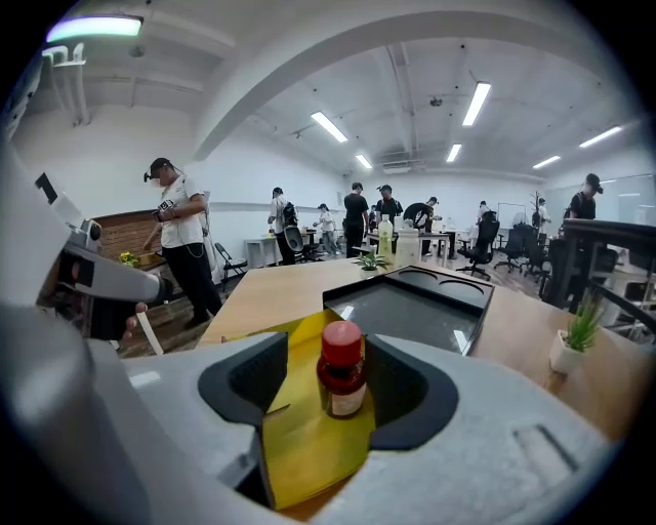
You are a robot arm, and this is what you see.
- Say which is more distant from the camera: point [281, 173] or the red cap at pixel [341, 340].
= point [281, 173]
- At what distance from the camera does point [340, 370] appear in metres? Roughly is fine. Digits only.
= 0.1
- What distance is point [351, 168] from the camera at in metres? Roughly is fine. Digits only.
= 5.7
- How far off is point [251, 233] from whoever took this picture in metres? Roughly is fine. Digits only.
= 3.1
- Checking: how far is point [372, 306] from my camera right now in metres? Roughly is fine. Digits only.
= 0.2
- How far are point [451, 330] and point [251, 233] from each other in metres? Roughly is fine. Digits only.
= 3.5
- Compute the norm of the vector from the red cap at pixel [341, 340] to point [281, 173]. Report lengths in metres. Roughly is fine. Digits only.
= 4.2
